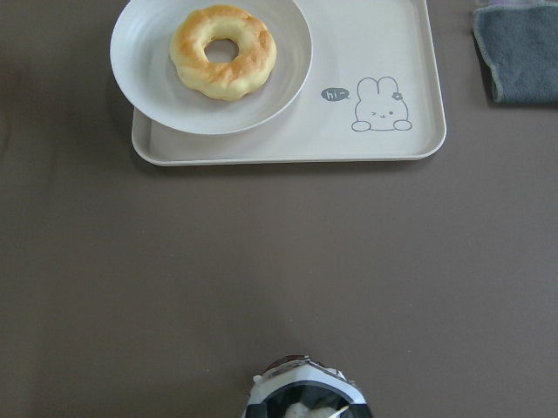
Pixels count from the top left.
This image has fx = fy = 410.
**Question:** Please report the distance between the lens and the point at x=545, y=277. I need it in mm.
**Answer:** It's about 364 millimeters away.

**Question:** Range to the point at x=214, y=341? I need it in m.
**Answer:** Somewhere near 0.352 meters.

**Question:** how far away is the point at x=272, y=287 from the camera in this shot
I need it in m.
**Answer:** 0.365 meters, roughly.

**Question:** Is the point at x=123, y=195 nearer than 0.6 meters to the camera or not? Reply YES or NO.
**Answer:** YES

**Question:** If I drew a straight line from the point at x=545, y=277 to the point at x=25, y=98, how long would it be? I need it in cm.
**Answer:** Roughly 54.1 centimeters in a straight line.

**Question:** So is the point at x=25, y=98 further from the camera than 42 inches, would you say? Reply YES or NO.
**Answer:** NO

